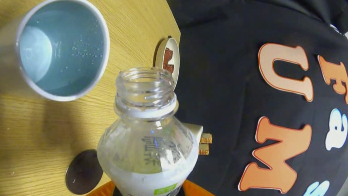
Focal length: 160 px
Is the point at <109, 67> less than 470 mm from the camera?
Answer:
yes
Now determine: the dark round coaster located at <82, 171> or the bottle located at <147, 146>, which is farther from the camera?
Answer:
dark round coaster
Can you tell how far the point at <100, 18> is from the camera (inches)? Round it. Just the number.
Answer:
3
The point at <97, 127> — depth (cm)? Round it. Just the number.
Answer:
22
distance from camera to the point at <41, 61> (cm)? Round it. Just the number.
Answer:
11
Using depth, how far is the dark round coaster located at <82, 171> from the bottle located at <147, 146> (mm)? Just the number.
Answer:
197
